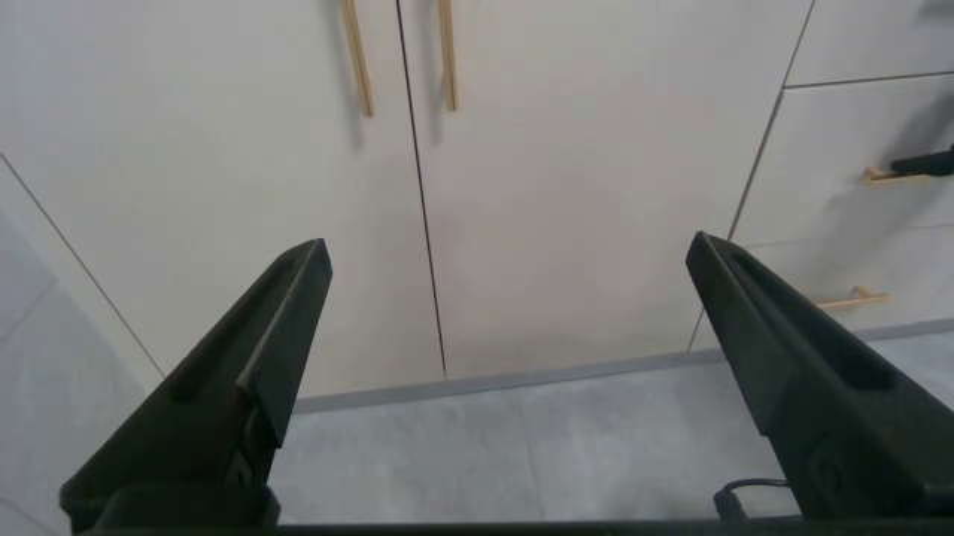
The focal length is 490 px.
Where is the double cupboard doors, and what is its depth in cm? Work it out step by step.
Position in the image: (403, 179)
Edges: (35, 198), (740, 198)
Apparent span = 740 - 35 = 705 px
True span: about 77.2 cm
Depth = focal length * true span / apparent span = 490 * 77.2 / 705 = 53.7 cm
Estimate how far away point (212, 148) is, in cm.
47.6
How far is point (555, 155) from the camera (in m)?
0.539
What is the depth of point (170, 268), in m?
0.556
